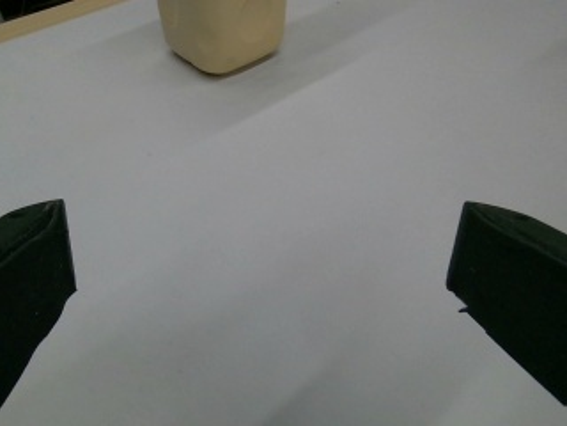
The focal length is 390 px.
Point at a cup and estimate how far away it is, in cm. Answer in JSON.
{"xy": [224, 32], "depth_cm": 27.4}
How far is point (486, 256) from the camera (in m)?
0.08
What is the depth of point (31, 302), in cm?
7.6
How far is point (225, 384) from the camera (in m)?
0.16
